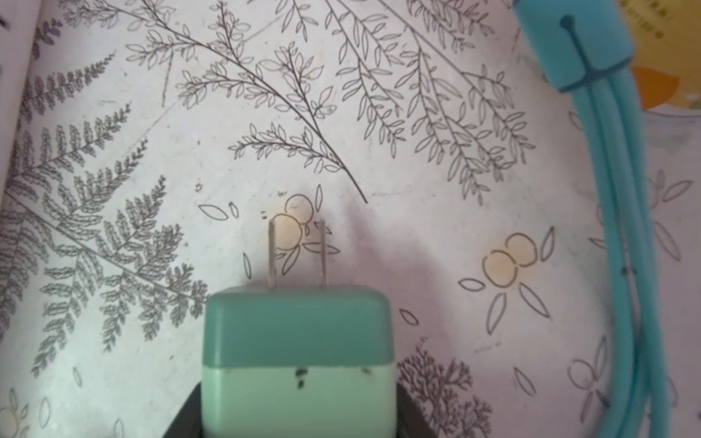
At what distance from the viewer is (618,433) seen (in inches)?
4.28

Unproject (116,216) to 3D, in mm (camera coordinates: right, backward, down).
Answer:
(-70, -103, -1)

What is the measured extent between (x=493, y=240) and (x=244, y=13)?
101 mm

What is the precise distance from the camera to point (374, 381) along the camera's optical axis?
80mm

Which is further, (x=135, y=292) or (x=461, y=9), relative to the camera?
(x=461, y=9)

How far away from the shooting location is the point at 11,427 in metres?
0.093

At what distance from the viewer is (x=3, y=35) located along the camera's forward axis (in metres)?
0.093

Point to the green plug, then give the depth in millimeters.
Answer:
(296, 337), 78 millimeters

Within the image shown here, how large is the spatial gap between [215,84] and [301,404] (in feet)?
0.290

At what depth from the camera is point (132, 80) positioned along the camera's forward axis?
10.9 cm

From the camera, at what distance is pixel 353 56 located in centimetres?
11.6

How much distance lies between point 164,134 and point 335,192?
56 millimetres

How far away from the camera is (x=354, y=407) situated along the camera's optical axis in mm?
79

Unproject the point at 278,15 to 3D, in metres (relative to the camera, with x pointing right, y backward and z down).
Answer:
(-0.024, -0.116, -0.062)

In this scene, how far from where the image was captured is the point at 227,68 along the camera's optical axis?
0.112 meters

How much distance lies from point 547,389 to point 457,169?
59mm
